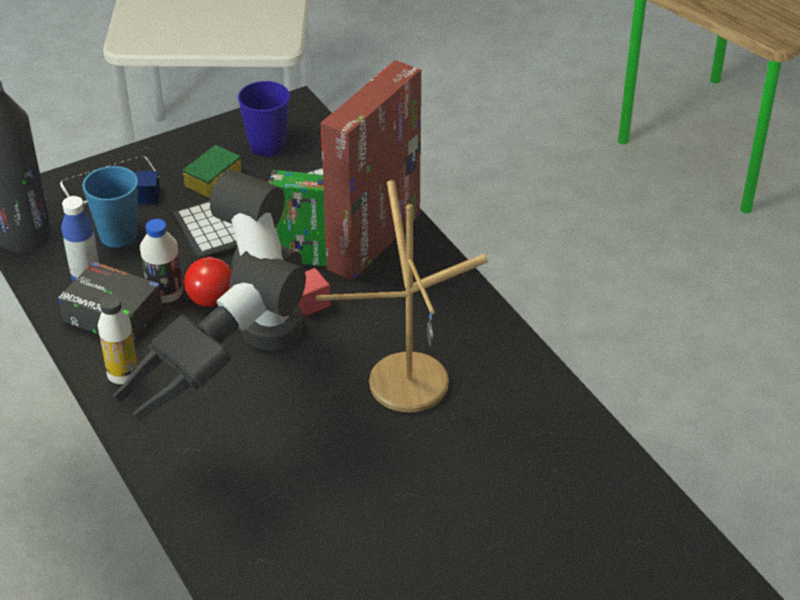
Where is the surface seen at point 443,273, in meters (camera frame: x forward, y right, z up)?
(2.151, 0.061, 0.037)

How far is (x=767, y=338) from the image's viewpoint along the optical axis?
334.9 centimetres

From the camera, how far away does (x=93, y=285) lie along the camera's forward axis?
93.78 inches

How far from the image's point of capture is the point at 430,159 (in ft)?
12.523

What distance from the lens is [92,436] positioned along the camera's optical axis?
10.304 feet

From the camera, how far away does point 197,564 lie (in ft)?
6.732

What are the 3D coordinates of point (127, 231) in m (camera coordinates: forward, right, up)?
(2.508, -0.446, 0.112)

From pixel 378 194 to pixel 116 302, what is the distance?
0.464 m

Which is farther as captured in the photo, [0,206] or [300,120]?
[300,120]

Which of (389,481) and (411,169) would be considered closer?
(389,481)

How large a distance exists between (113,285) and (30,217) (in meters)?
0.211

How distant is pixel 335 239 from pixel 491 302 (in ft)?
0.875

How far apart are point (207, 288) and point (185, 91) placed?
1.762 meters

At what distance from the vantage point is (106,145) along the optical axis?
3.861 metres

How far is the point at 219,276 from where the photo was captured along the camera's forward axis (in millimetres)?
2378

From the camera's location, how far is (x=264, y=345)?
233.9 centimetres

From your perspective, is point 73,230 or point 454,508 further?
point 73,230

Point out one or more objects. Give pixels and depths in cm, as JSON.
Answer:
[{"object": "box", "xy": [302, 215], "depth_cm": 242.5}]
